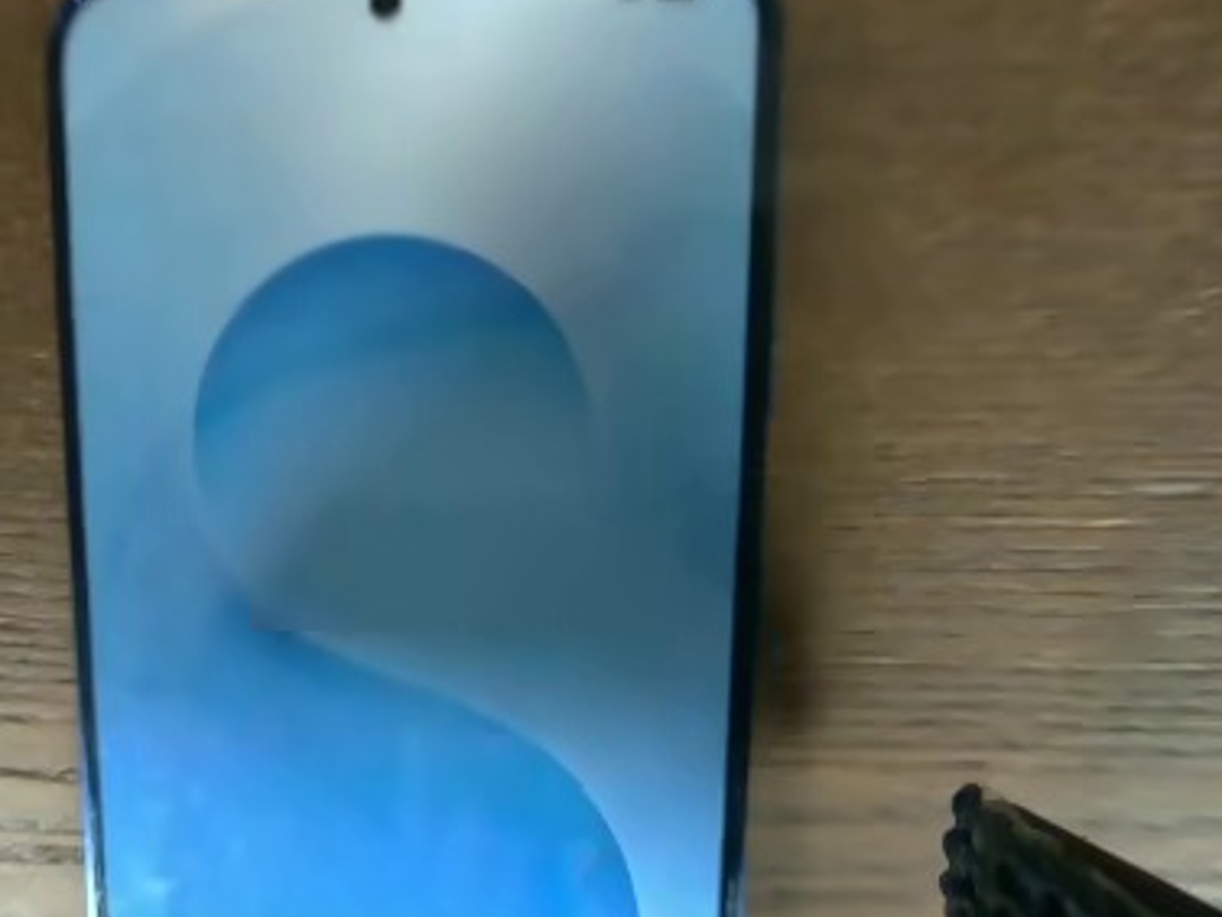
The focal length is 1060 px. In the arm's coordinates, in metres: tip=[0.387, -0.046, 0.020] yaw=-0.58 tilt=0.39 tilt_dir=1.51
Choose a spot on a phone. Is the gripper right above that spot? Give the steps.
Phone: at (411, 157)
Going straight down, the gripper lands at: (491, 776)
Error right in the image ≈ -0.009 m
Error up in the image ≈ 0.067 m
Image right, in the arm's axes = (cos(yaw), sin(yaw)) = (cos(-0.58), sin(-0.58)) = (0.836, -0.548)
Image up, in the arm's axes = (-sin(yaw), cos(yaw)) = (0.548, 0.836)
Move = error right × image right + error up × image up = -0.009 × (0.836, -0.548) + 0.067 × (0.548, 0.836) = (0.029, 0.061) m
Target = tip + move = (0.387, -0.046) + (0.029, 0.061) = (0.416, 0.015) m
Length of the move = √(0.029² + 0.061²) = 0.068 m
Lined up (within 0.02 m)? 0.068 ≥ 0.02, so no
